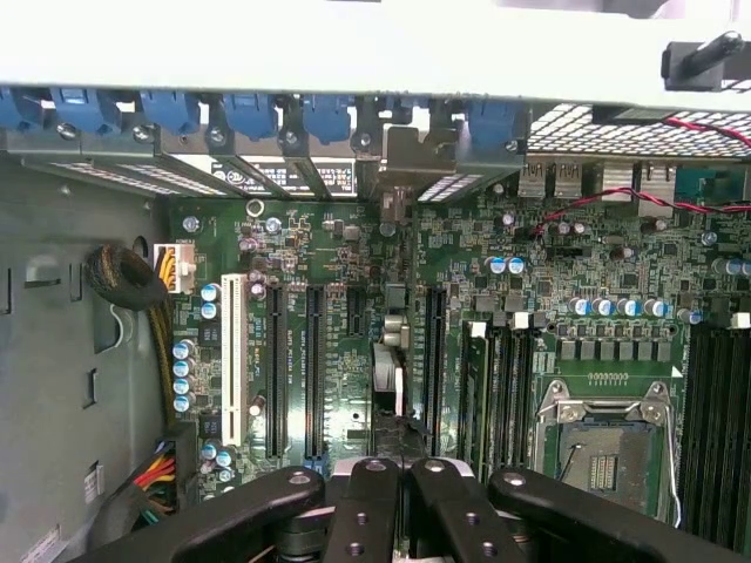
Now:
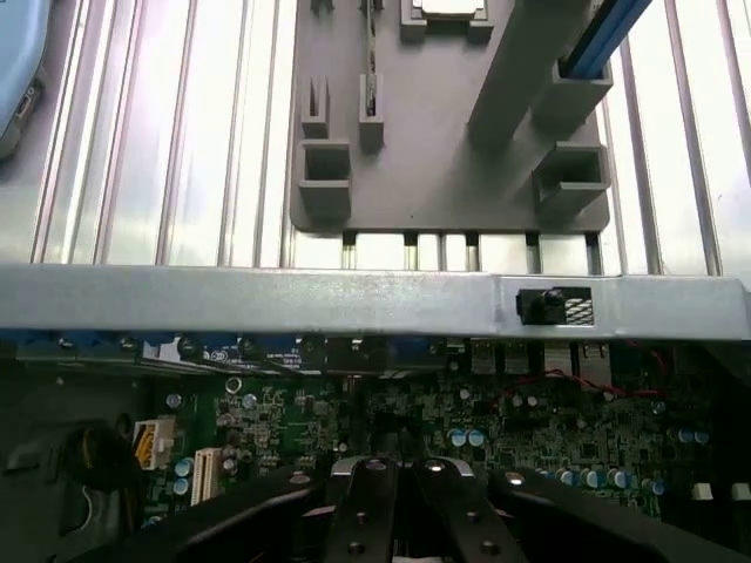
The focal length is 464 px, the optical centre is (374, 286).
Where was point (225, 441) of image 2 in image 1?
[251, 267]
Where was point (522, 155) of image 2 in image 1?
out of view
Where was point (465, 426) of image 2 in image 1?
[504, 254]
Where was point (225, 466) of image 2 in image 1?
[254, 291]
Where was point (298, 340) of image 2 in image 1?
[353, 126]
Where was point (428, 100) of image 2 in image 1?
out of view
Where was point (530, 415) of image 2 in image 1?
[574, 244]
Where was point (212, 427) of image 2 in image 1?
[236, 252]
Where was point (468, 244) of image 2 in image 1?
hidden
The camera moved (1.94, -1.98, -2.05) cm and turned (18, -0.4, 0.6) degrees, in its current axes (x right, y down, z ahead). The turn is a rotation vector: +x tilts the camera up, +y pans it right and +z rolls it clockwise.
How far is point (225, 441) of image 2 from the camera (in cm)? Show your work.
Match in image 1: (251, 267)
Lens distortion: small
With the camera's turn undone = (251, 267) rotated by (-18, 0.4, -0.6) degrees = (250, 417)
Disparity in x = 250 - 225 = 25 px
Pixels from centre = 250 - 374 = -124 px
Depth = (focal length * move right - pixels from centre * move ahead) / disparity = (464 * 1.94 - (-124) * (-2.05)) / 25 = (900.16 - 254.2) / 25 = 645.96 / 25 = 25.8 cm
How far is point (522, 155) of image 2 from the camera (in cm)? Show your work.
Match in image 1: out of view, so can't triangulate
Depth ~ 31.1 cm
